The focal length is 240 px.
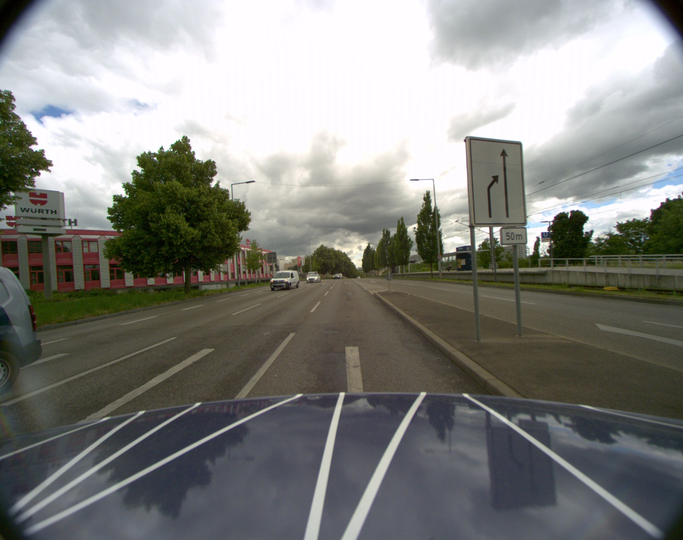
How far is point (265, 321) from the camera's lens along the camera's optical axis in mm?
8121

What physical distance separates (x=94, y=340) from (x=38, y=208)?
20.0 m

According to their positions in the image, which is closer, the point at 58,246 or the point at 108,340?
the point at 108,340

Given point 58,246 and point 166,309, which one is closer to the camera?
point 166,309

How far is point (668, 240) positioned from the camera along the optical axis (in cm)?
2721

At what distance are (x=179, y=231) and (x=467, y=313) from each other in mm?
16092

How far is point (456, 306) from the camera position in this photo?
32.0 feet

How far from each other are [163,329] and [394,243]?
40.4 meters

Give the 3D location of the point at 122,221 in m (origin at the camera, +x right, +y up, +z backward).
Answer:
(-16.16, 3.78, -17.62)

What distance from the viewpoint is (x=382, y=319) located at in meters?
7.56

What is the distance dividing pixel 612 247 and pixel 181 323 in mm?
43160

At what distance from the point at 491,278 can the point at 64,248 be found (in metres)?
48.4

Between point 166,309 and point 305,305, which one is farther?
point 166,309

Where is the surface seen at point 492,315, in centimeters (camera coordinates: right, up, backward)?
(484, -138, -774)

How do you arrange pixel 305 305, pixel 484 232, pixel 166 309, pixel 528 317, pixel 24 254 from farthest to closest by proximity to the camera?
pixel 24 254, pixel 166 309, pixel 305 305, pixel 528 317, pixel 484 232

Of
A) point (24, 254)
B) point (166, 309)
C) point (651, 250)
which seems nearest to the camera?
point (166, 309)

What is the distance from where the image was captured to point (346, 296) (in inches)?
584

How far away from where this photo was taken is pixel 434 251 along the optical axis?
92.4 feet

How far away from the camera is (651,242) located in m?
29.2

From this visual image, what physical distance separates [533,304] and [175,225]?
18.9m

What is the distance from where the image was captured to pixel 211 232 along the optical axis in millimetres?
16881

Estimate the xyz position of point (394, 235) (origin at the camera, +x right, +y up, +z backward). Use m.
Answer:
(9.63, 7.06, -45.06)

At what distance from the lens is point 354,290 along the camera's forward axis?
18599mm
